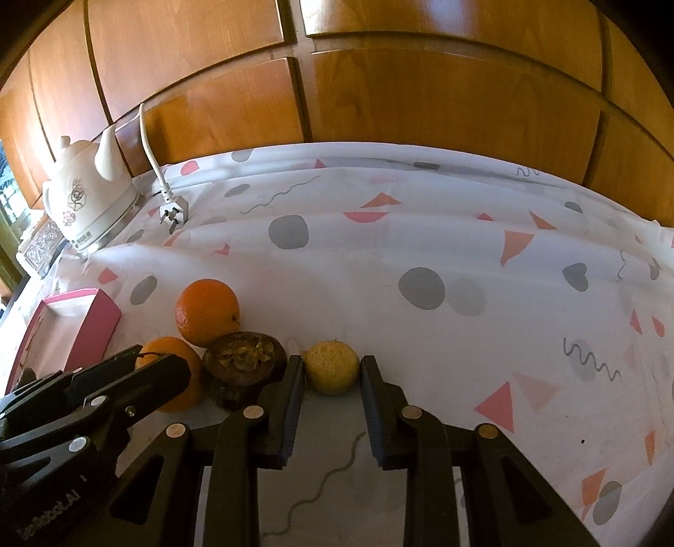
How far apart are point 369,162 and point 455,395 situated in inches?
9.70

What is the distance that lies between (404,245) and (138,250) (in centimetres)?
23.8

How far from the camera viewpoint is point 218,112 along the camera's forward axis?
0.850 ft

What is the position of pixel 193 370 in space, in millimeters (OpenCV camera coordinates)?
(-68, 38, 111)

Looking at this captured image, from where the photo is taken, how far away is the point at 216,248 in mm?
190

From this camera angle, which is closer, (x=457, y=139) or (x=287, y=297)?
(x=287, y=297)

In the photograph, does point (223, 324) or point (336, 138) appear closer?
point (223, 324)

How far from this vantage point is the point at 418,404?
0.11m

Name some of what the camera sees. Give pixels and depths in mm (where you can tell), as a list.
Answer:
- white cloth [421,236]: 160 mm
- pink box [91,322]
- dark brown fruit [242,364]: 112 mm
- pale yellow fruit [332,367]: 109 mm
- white floral kettle [91,198]

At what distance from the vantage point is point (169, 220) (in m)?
0.24

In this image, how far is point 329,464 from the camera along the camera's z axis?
99 millimetres

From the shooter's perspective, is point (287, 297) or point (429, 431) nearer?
point (429, 431)

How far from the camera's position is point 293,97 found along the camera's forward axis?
23.8 centimetres

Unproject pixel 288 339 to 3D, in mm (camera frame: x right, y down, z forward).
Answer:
(-24, 25, 142)

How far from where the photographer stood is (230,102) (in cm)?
24.8

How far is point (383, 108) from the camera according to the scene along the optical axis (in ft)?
0.76

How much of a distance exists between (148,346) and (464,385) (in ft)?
0.54

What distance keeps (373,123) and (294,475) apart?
320mm
